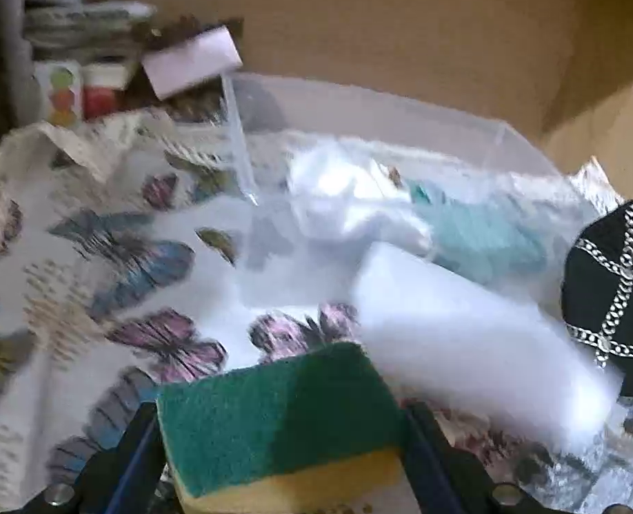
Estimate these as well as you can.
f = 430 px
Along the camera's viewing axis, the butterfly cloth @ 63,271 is 19.6 cm out.
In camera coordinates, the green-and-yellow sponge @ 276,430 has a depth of 9.8 cm.
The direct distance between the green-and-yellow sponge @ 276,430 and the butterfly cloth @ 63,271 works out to 16.3 cm.
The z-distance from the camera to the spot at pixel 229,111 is 23.1 cm.
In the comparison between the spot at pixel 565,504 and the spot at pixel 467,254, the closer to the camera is the spot at pixel 565,504.
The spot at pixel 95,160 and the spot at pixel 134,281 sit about 7.7 cm from each other.
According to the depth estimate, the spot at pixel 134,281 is 20.8 cm from the camera.
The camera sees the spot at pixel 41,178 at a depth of 22.1 cm.
